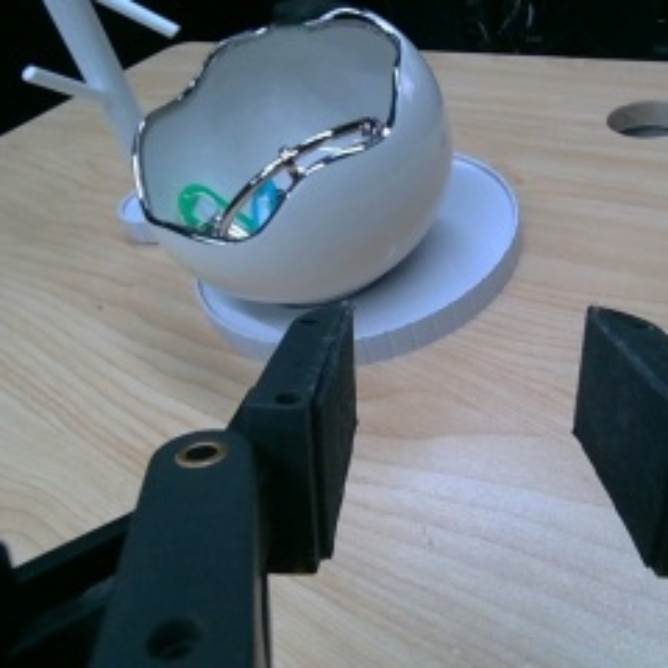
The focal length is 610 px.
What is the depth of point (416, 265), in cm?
28.1
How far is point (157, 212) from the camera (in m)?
0.253
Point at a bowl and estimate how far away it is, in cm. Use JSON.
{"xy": [296, 154], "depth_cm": 20.5}
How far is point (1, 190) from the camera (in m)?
0.466
